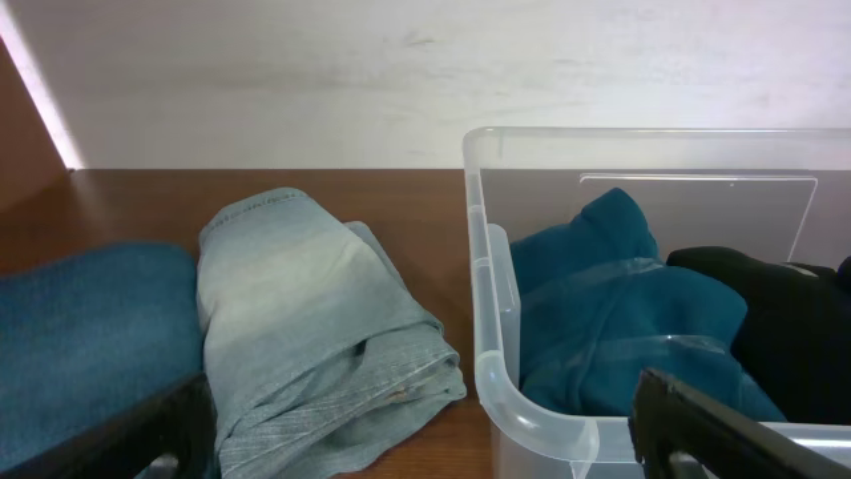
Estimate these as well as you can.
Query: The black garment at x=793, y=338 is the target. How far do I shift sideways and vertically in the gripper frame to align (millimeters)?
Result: Right 205 mm; down 82 mm.
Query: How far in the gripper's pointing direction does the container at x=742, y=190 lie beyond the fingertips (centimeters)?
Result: 27 cm.
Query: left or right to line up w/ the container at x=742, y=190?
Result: Right.
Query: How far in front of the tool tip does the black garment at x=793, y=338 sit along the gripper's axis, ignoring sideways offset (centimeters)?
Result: 12 cm.
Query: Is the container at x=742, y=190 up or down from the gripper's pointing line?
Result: Down.
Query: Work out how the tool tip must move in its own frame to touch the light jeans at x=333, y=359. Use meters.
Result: Left 0.06 m; down 0.11 m; forward 0.13 m.
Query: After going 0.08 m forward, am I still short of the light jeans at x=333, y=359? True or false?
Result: True.
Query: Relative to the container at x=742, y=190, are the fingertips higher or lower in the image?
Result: Lower.
